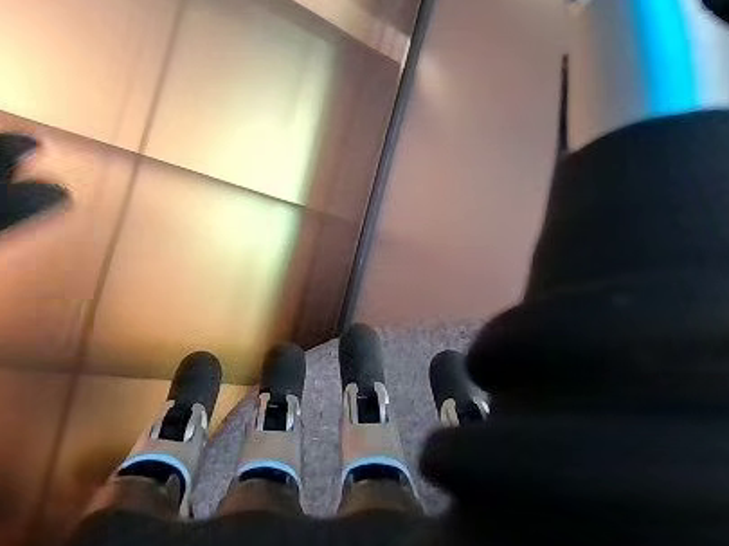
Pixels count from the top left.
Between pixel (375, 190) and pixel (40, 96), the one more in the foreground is pixel (40, 96).
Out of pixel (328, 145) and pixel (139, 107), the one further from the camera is pixel (328, 145).
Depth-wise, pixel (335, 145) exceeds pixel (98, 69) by 36 cm.
